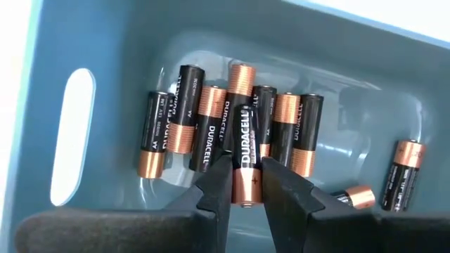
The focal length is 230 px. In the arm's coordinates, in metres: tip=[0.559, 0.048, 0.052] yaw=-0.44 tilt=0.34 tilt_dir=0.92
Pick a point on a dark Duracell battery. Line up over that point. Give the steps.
Dark Duracell battery: at (410, 152)
Going straight down, the gripper lands at: (248, 168)
Offset right in the picture ≈ 0.103 m
Offset up in the picture ≈ 0.004 m
Picture right, in the arm's axes = (cos(yaw), sin(yaw)) = (cos(-0.44), sin(-0.44)) = (0.905, -0.426)
Picture up, in the arm's axes = (-sin(yaw), cos(yaw)) = (0.426, 0.905)
Move = offset right × picture right + offset up × picture up = 0.103 × (0.905, -0.426) + 0.004 × (0.426, 0.905) = (0.095, -0.040) m
New position = tip + move = (0.559, 0.048) + (0.095, -0.040) = (0.654, 0.008) m
Distance to move = √(0.095² + (-0.040)²) = 0.103 m
Already lined up (within 0.02 m)? 0.103 ≥ 0.02, so no
